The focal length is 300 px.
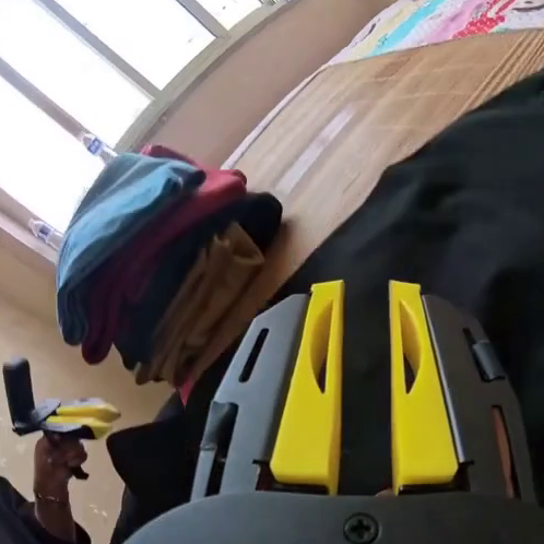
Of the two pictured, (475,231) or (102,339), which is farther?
(102,339)

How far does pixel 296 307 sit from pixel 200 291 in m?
0.346

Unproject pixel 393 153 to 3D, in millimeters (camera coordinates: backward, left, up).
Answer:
(-383, -160, 168)

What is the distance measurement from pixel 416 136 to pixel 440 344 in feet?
1.271

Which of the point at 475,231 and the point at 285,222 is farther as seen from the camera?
the point at 285,222

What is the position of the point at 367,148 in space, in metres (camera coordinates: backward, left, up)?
(-0.440, -0.139, 0.196)

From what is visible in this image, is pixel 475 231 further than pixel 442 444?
Yes

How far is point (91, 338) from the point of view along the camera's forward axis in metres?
0.356

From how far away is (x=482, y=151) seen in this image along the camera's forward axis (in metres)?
0.253

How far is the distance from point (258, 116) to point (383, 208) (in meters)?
1.181

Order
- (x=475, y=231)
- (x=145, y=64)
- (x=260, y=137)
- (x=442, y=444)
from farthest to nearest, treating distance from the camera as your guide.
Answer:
1. (x=145, y=64)
2. (x=260, y=137)
3. (x=475, y=231)
4. (x=442, y=444)

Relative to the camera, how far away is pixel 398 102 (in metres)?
0.454

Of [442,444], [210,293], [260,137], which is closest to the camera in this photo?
[442,444]

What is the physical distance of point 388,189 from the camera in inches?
13.35

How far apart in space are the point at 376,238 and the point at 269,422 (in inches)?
10.54

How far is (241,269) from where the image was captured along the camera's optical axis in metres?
0.445

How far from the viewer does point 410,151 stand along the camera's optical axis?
0.358m

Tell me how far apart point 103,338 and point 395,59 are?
769 millimetres

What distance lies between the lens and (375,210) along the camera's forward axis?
336mm

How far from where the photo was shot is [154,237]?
37.4cm

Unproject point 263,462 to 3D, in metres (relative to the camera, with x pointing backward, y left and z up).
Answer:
(-0.061, 0.004, -0.042)

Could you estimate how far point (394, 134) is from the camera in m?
0.406

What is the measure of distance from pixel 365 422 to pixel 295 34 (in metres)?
1.580
